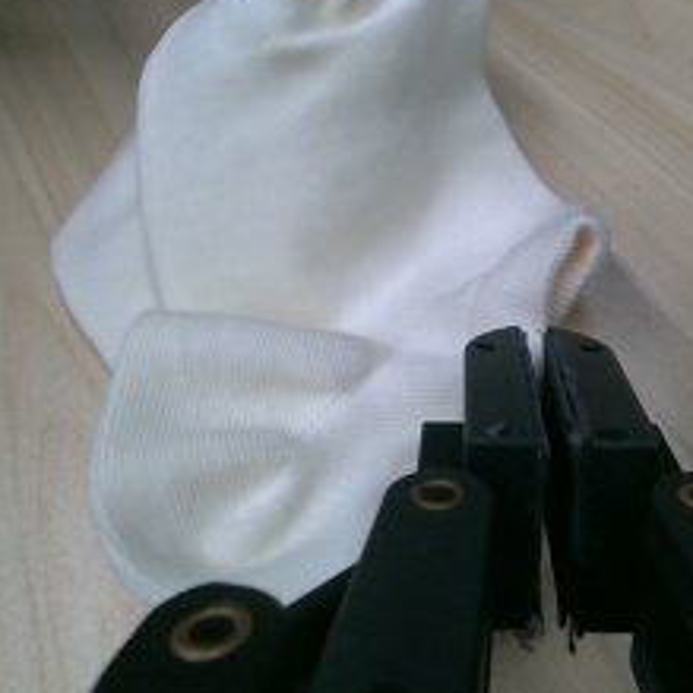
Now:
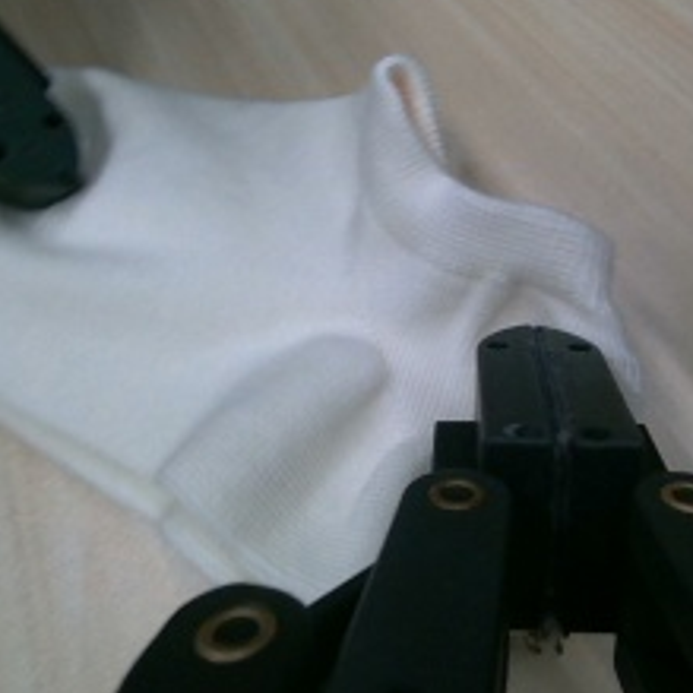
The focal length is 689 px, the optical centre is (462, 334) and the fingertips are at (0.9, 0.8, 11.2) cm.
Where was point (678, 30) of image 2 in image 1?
[661, 113]
